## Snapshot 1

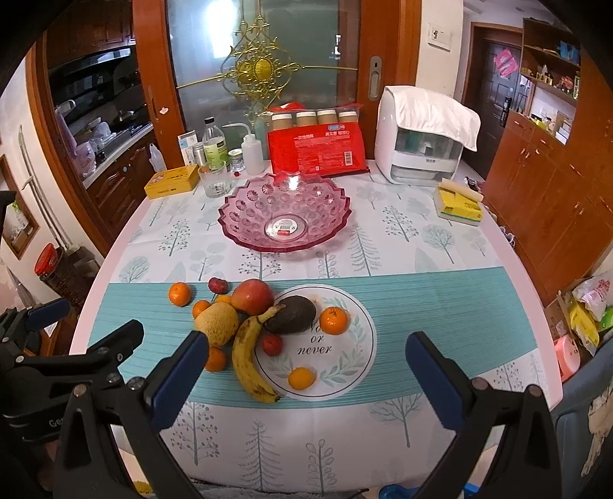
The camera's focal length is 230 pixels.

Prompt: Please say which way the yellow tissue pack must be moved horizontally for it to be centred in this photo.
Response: left

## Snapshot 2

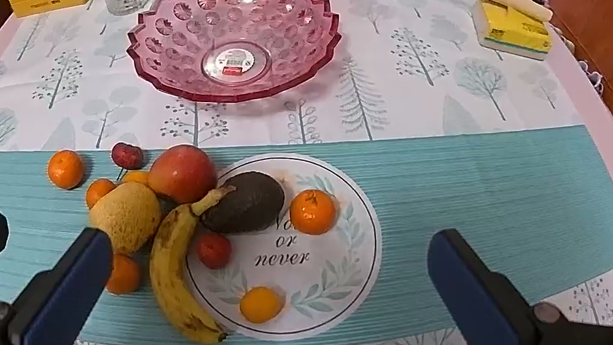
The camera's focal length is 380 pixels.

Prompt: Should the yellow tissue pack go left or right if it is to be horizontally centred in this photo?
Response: left

